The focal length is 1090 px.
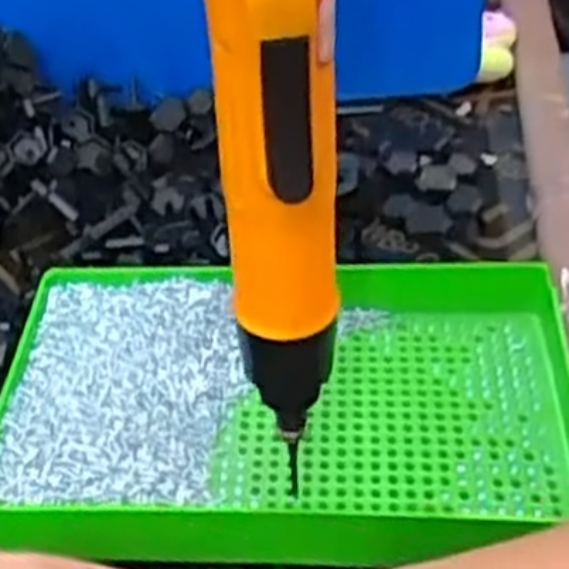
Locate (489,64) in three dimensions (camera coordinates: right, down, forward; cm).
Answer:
(13.5, -14.5, 71.8)

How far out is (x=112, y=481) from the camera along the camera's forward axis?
446 millimetres

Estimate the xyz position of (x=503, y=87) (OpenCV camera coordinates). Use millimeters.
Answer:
(145, -131, 726)

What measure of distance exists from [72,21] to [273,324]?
365 mm

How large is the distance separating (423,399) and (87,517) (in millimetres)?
161

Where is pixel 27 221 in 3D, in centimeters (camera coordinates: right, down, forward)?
(-15.2, -3.7, 63.4)

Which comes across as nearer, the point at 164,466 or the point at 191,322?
the point at 164,466

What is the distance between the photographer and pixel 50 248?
0.614 meters

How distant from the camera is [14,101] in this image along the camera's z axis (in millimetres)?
650

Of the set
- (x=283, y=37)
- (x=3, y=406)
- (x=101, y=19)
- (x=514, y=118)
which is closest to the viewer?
(x=283, y=37)

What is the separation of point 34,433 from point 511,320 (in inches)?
9.05

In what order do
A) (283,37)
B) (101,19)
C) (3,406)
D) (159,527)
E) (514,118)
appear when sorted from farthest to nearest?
(514,118), (101,19), (3,406), (159,527), (283,37)

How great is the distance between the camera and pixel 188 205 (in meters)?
0.614

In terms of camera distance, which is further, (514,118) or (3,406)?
(514,118)

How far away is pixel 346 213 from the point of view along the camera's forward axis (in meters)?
0.618

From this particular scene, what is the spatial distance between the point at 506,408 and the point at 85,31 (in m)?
0.334

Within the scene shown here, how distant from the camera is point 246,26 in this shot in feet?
0.872

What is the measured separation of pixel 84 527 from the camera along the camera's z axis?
1.397 ft

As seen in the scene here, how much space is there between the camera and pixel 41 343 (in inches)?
19.95

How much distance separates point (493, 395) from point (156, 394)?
149mm

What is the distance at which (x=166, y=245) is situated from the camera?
0.587m

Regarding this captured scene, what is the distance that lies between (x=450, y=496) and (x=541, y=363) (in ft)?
0.298

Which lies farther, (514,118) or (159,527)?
(514,118)
